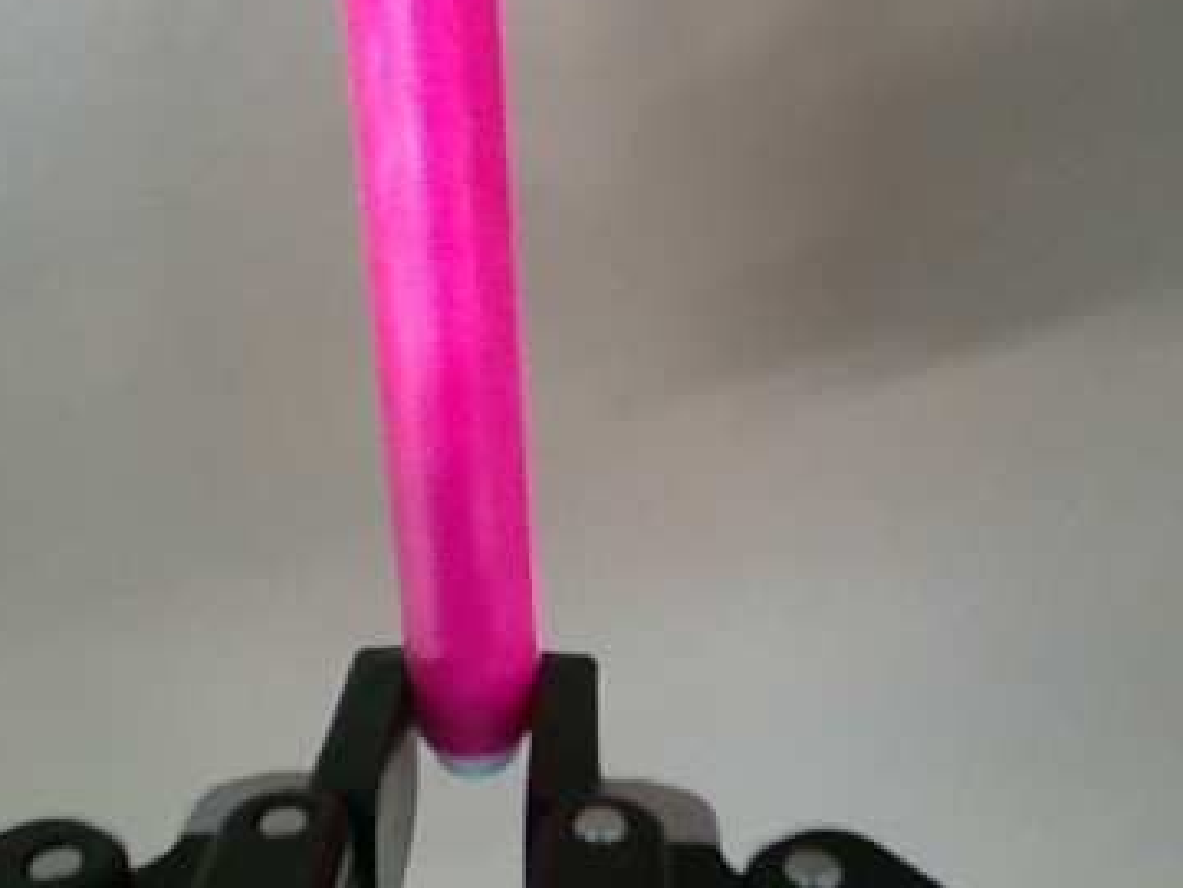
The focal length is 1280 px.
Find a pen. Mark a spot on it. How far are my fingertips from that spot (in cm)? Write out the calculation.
Where the fingertips would meet: at (483, 731), depth ≈ 16.4 cm
Pen: at (432, 300), depth ≈ 12.6 cm
Ahead = object depth - fingertip depth = 12.6 - 16.4 = -3.8 cm
Right of the fingertips ≈ -0.3 cm
Down from the fingertips ≈ -5.7 cm
Straight-line distance = √(ahead² + right² + down²) = √((-3.8)² + (-0.3)² + (-5.7)²) = 6.9 cm
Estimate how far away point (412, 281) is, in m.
0.126
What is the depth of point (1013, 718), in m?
0.284
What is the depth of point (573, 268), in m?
0.234
